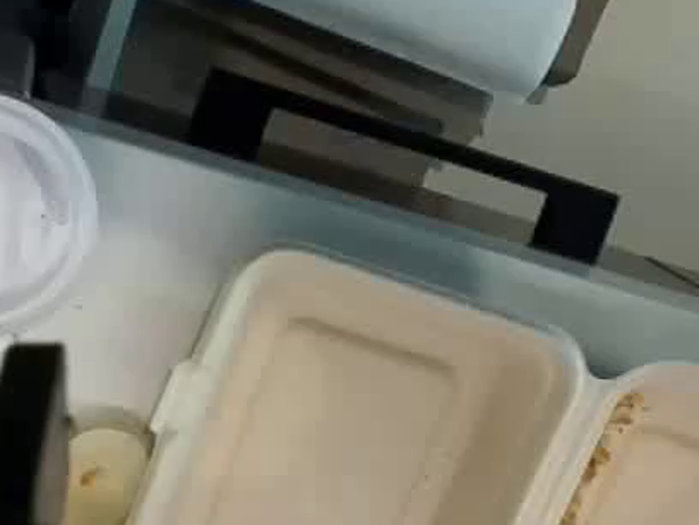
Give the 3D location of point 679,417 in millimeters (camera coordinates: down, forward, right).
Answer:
(63, 535, 131)

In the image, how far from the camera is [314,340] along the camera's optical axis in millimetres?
504

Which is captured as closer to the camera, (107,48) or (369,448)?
(369,448)

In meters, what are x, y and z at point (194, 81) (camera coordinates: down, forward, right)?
(-0.115, 0.791, -0.099)

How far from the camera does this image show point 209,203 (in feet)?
1.58

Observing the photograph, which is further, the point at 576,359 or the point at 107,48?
the point at 107,48

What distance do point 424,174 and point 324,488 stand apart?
18.4cm

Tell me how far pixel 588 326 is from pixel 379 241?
9.6cm

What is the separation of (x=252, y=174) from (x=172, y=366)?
82 millimetres

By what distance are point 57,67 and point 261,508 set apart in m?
0.38

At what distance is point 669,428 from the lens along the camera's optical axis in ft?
1.77

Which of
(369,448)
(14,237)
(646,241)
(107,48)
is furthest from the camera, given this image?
(646,241)

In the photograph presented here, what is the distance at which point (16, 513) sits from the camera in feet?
0.38

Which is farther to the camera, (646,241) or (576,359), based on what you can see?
(646,241)

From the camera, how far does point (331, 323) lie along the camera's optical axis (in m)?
0.50

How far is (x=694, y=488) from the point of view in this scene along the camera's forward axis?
1.831ft

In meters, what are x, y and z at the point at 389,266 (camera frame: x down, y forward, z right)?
(0.002, 0.511, 0.015)

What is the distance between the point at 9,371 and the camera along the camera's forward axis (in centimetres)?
14.1

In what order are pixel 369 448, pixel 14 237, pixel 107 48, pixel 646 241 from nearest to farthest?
pixel 14 237 < pixel 369 448 < pixel 107 48 < pixel 646 241

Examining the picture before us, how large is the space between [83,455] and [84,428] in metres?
0.01

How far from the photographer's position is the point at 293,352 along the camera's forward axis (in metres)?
0.50

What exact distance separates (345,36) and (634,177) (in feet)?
1.12

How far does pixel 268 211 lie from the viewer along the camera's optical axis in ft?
1.61
